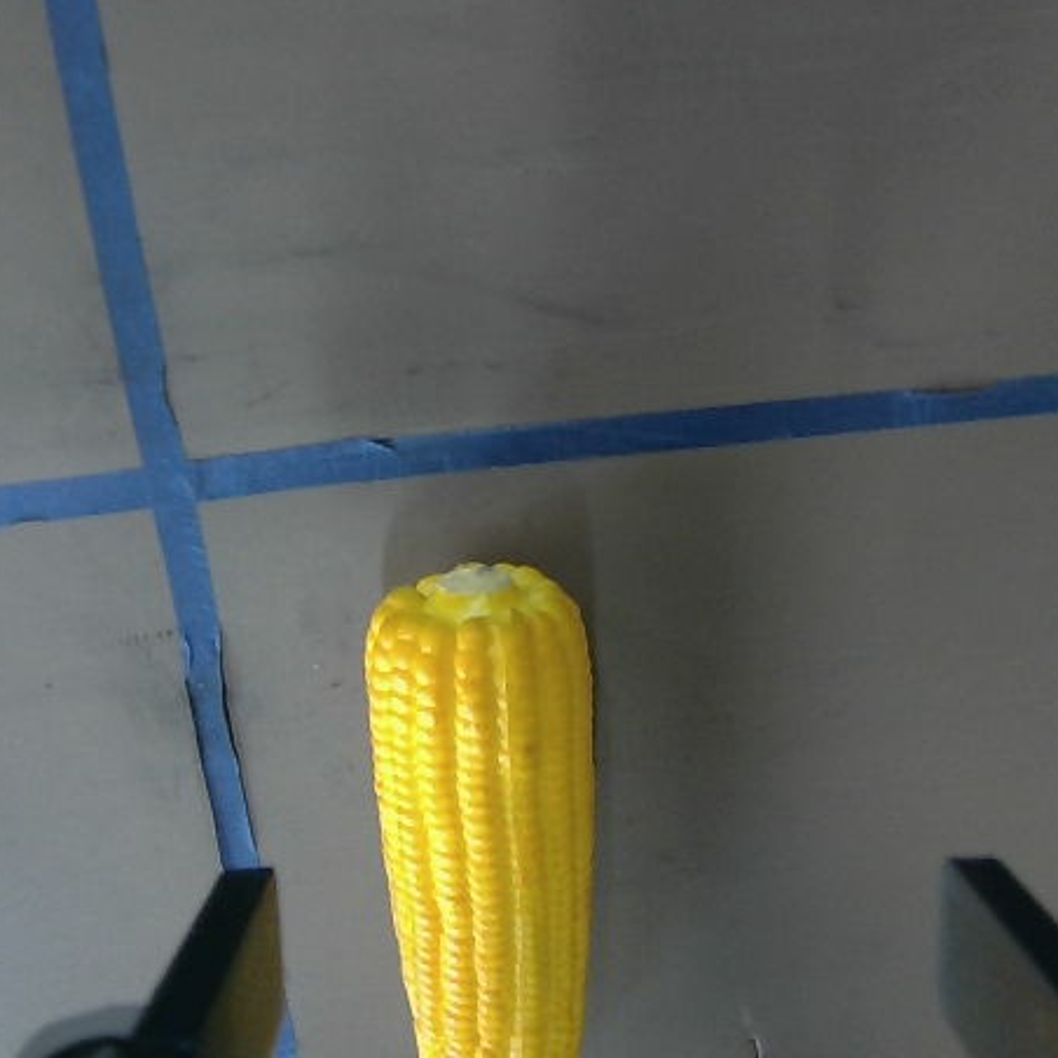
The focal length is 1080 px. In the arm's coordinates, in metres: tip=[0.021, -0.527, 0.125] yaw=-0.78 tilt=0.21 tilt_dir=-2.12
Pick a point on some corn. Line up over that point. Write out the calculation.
Corn: pixel (476, 649)
Going straight down, the gripper lands at: (558, 671)
Offset right in the image ≈ -0.017 m
Offset up in the image ≈ 0.006 m
Image right, in the arm's axes = (cos(yaw), sin(yaw)) = (cos(-0.78), sin(-0.78)) = (0.711, -0.703)
Image up, in the arm's axes = (-sin(yaw), cos(yaw)) = (0.703, 0.711)
Move = offset right × image right + offset up × image up = -0.017 × (0.711, -0.703) + 0.006 × (0.703, 0.711) = (-0.008, 0.016) m
Target = tip + move = (0.021, -0.527) + (-0.008, 0.016) = (0.013, -0.511) m
Distance to move = √((-0.008)² + 0.016²) = 0.018 m
Lined up to begin with (within 0.02 m)? 0.018 < 0.02, so yes
